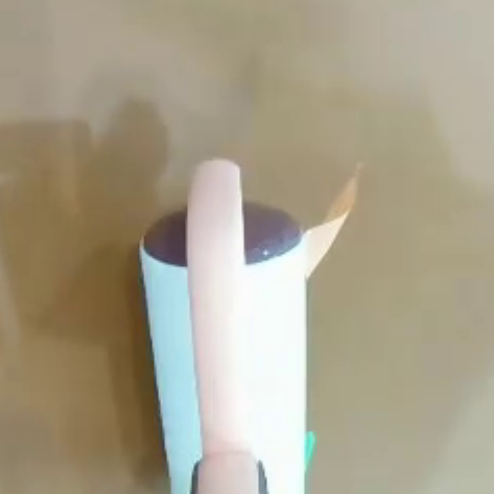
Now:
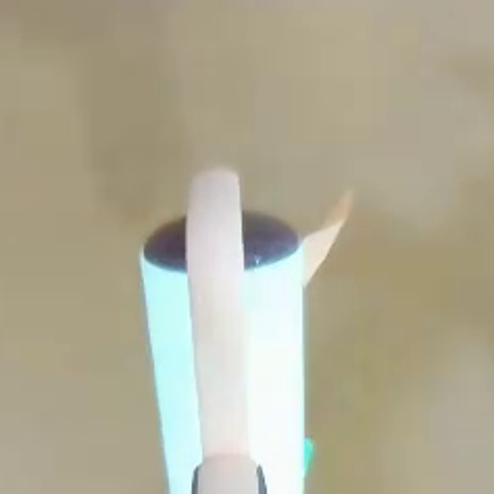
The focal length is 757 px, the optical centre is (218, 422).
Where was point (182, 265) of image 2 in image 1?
moved
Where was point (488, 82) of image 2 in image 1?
out of view
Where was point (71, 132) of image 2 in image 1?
out of view
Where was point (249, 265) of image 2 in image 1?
moved
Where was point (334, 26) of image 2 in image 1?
out of view
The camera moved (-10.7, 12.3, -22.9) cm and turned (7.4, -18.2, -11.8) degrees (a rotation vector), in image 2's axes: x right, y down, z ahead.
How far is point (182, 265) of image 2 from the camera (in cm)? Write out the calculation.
Match in image 1: it moved, so can't triangulate
Estimated depth ≈ 18.1 cm
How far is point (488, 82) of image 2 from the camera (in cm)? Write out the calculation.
Match in image 1: out of view, so can't triangulate
Estimated depth ≈ 41.8 cm
